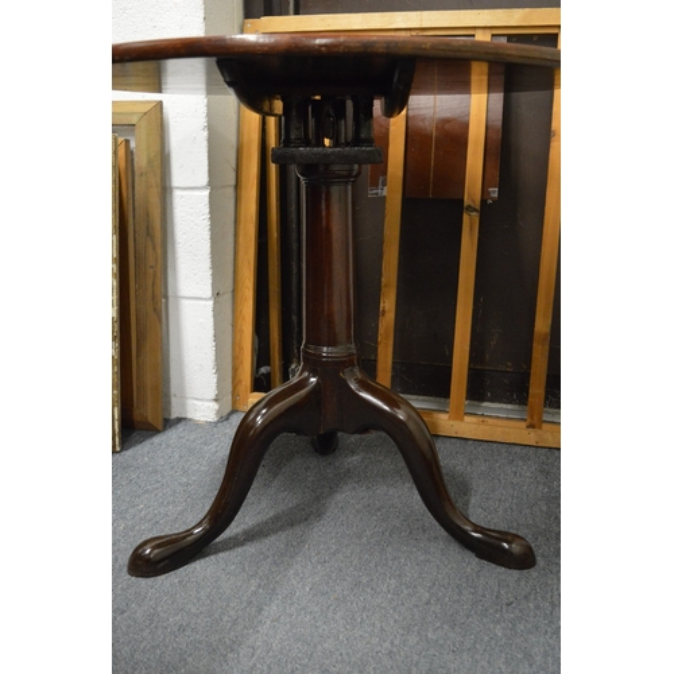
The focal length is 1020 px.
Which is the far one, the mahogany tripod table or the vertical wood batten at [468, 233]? The vertical wood batten.
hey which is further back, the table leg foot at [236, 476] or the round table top The table leg foot is the farther one.
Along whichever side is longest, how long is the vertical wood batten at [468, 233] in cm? I make the vertical wood batten at [468, 233] about 78 centimeters.
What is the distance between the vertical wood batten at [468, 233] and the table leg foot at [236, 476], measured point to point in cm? 72 centimeters or so.
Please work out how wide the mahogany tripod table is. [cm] Somewhere near 67 centimeters.
